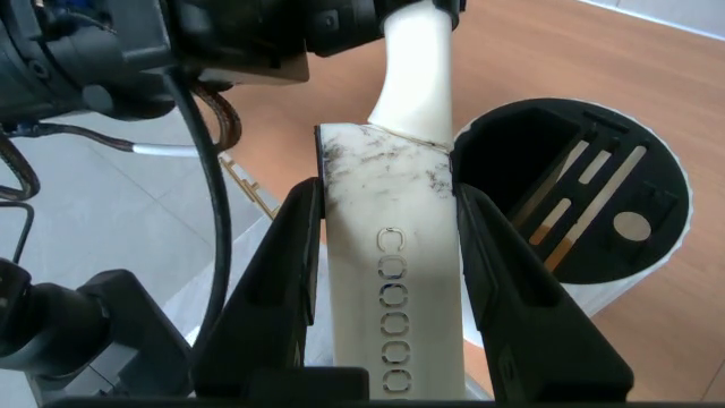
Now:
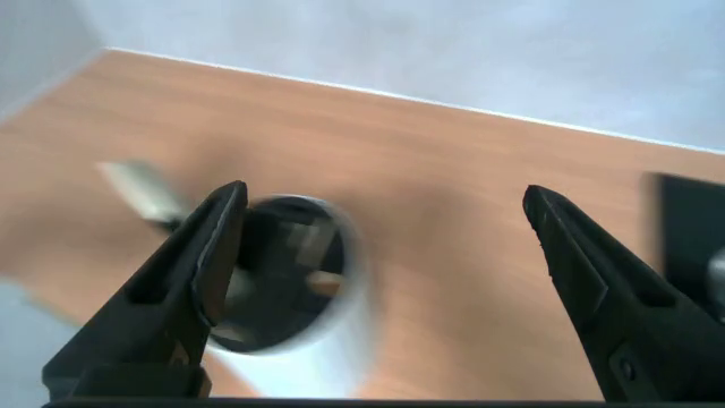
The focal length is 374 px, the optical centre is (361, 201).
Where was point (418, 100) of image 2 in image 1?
[700, 20]
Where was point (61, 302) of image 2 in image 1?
[257, 167]
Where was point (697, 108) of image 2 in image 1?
out of view
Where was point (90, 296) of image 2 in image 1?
[281, 168]
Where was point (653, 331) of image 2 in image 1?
on the gripper
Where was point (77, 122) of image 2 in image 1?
out of view
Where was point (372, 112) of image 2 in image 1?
[618, 30]
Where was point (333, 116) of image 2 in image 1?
[562, 28]
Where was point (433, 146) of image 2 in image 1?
[705, 88]
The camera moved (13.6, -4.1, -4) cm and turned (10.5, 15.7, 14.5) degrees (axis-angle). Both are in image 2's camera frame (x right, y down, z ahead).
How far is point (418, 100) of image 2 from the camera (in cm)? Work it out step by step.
In image 1: (700, 20)
Lens distortion: small
With the camera's turn undone = (700, 20) rotated by (-10.5, -15.7, -14.5) degrees = (499, 70)
Shift in x = 499 - 418 = 81 px
Pixels from centre = 499 - 361 = 138 px
Depth = (focal length · move right - pixels from centre · move ahead) / shift = (374 · 13.6 - 138 · (-4)) / 81 = (5086.4 - (-552)) / 81 = 5638.4 / 81 = 69.6 cm
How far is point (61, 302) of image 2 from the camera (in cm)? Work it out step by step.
In image 1: (257, 167)
Lens distortion: small
With the camera's turn undone = (257, 167) rotated by (-10.5, -15.7, -14.5) degrees = (137, 281)
Shift in x = 137 - 61 = 76 px
Pixels from centre = 137 - 361 = -224 px
Depth = (focal length · move right - pixels from centre · move ahead) / shift = (374 · 13.6 - (-224) · (-4)) / 76 = (5086.4 - 896) / 76 = 4190.4 / 76 = 55.1 cm
